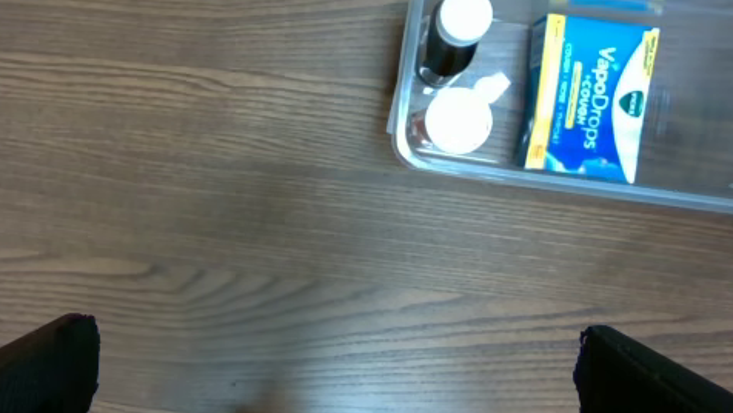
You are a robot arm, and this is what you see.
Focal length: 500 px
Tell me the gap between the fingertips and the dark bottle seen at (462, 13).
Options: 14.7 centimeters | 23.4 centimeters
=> 23.4 centimeters
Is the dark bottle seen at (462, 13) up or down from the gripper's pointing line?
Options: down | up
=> up
